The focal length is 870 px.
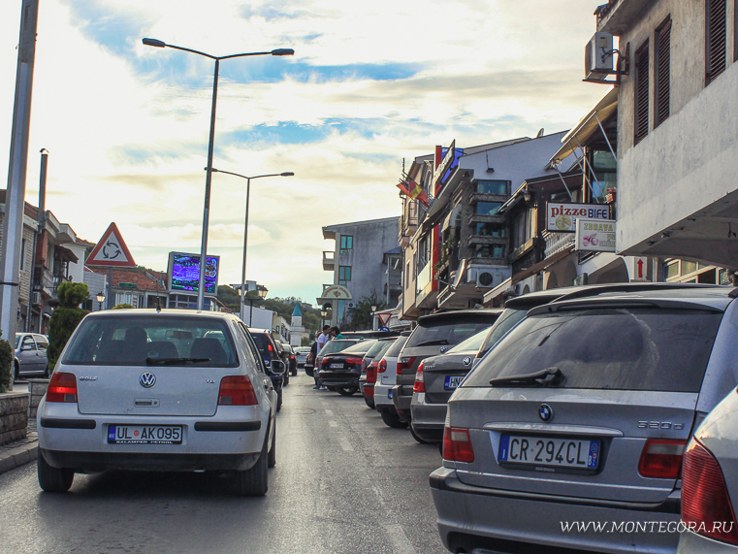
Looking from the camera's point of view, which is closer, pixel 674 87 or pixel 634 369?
pixel 634 369

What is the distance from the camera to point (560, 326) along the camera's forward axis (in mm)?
4267

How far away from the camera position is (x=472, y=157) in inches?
1539

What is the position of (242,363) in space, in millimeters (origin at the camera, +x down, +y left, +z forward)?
(716, 1046, 7178)

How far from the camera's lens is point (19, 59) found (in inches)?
461

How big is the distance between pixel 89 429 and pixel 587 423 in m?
4.41

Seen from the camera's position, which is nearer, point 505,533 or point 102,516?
point 505,533

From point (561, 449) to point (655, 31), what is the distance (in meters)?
13.4

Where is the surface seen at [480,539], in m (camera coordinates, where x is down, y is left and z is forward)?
(1.24, -0.53, 4.09)

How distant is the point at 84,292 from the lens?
18724mm

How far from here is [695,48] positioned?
13368 mm

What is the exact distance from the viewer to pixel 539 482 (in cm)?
388

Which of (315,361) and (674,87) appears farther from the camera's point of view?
(315,361)

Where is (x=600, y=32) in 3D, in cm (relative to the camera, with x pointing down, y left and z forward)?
(-482, -458, 1709)

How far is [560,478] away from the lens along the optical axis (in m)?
3.82

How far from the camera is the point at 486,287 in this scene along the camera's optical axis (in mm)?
35696

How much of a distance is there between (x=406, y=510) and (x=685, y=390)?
364 cm

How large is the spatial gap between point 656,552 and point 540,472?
641 mm

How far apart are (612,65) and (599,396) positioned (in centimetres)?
1463

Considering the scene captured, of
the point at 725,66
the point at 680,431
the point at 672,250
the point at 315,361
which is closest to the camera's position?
the point at 680,431

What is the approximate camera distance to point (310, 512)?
21.9ft

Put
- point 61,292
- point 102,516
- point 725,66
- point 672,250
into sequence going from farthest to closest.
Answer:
1. point 61,292
2. point 672,250
3. point 725,66
4. point 102,516

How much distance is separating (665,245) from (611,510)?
1229 centimetres
